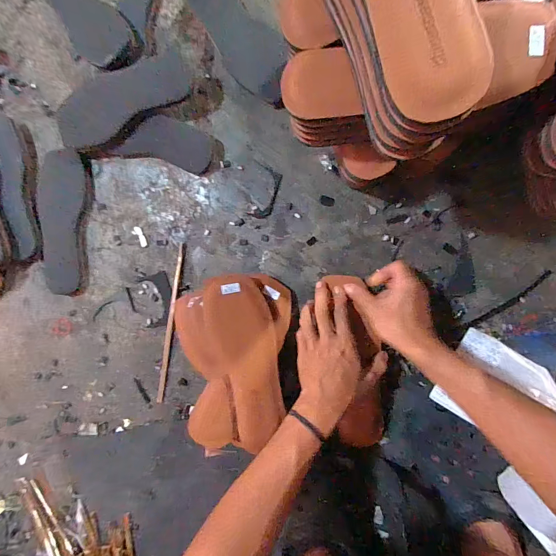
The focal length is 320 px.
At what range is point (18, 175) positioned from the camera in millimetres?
538

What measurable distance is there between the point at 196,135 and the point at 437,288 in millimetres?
418

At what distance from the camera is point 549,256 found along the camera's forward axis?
17.01 inches

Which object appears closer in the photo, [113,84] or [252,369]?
[252,369]

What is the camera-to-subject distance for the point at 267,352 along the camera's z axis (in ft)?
1.426

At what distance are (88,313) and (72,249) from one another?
0.110m

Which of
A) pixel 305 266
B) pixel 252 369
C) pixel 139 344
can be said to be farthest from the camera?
pixel 139 344

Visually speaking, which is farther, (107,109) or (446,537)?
(107,109)

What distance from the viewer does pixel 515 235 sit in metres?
0.439

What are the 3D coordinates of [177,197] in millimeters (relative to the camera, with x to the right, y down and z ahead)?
(-157, -125, 502)

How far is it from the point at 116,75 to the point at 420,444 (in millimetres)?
704

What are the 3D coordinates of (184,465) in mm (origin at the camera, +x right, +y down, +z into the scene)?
(-152, 305, 524)

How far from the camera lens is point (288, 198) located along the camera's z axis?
18.68 inches

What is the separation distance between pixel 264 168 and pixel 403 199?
8.11 inches

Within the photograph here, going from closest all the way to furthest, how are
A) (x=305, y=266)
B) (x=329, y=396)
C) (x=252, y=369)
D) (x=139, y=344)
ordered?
1. (x=329, y=396)
2. (x=252, y=369)
3. (x=305, y=266)
4. (x=139, y=344)

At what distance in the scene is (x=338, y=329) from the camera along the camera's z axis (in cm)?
41.4

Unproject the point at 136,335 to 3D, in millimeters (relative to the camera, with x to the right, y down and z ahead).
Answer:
(-231, 94, 523)

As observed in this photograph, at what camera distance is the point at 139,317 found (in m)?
0.521

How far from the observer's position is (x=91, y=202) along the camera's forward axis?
0.533 metres

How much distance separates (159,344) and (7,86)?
52.5cm

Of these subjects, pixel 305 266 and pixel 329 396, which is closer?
pixel 329 396

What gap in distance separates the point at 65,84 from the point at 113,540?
75.1 cm

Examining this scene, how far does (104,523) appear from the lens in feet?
1.704
